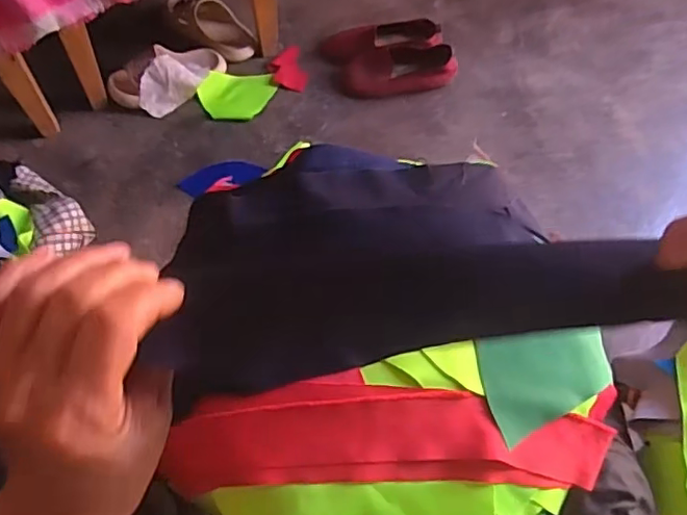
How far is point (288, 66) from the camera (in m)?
1.215
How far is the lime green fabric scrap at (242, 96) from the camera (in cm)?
119.1
